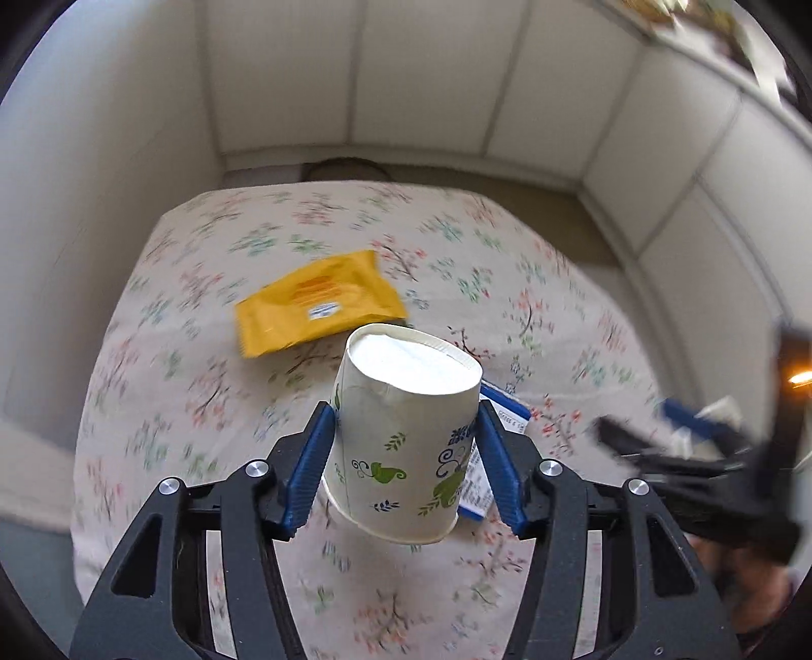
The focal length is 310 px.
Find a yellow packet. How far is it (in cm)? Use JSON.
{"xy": [320, 305], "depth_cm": 23.8}
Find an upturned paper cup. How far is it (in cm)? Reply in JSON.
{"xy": [401, 437], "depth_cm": 9.3}
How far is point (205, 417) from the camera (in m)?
0.20
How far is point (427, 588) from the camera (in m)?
0.16
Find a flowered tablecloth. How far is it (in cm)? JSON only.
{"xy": [203, 396], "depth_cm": 20.3}
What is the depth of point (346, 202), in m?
0.32
